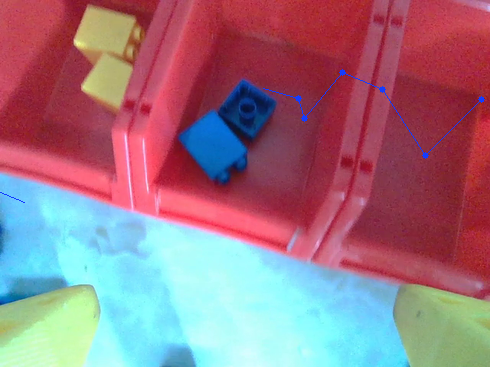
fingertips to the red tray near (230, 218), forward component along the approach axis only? 9.5 centimeters
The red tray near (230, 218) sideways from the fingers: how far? Left: 1.0 centimeters
